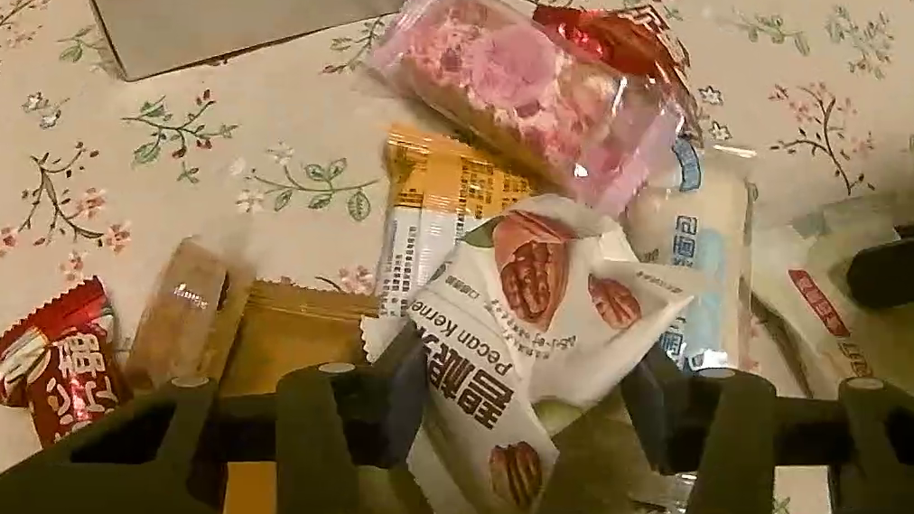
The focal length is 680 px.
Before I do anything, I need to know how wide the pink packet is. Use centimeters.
4.0 cm, roughly.
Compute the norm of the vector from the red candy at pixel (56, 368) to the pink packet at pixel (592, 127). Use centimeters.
Estimated: 16.5 cm.
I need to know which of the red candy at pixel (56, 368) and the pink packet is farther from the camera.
The pink packet is the more distant one.
